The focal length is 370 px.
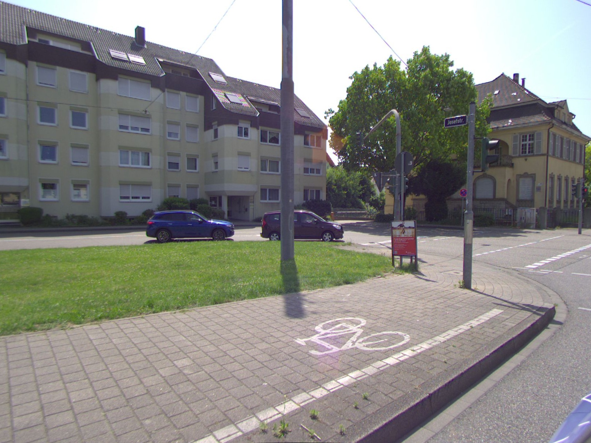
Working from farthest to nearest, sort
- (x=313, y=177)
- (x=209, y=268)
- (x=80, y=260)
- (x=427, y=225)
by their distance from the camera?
(x=313, y=177), (x=427, y=225), (x=80, y=260), (x=209, y=268)

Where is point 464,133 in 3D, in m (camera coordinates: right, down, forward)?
(13.37, -6.76, 28.85)

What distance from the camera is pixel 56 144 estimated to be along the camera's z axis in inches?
1090

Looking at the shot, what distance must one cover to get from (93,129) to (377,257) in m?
27.2

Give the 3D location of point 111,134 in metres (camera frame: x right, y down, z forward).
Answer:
(-14.44, -6.53, 28.83)

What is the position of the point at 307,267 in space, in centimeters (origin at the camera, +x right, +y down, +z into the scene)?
(29, 107, 877)

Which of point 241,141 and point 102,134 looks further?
point 241,141

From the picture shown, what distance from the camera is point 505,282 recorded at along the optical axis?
7.97 meters

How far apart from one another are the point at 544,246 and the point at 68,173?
3111 centimetres

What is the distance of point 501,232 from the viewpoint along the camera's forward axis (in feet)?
76.5

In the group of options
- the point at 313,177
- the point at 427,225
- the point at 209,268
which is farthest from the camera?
the point at 313,177

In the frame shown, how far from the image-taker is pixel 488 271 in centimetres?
944

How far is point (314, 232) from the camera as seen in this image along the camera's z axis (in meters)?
19.0

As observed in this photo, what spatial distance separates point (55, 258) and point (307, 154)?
1090 inches

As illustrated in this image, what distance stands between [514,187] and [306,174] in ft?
64.4

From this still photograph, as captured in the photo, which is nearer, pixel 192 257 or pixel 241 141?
pixel 192 257

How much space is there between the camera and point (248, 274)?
8.01 meters

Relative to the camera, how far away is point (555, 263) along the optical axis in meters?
11.0

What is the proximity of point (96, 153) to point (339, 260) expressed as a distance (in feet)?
87.0

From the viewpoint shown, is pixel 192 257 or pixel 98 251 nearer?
pixel 192 257

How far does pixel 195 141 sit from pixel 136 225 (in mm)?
9970

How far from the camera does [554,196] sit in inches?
1330

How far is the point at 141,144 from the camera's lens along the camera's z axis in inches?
1190
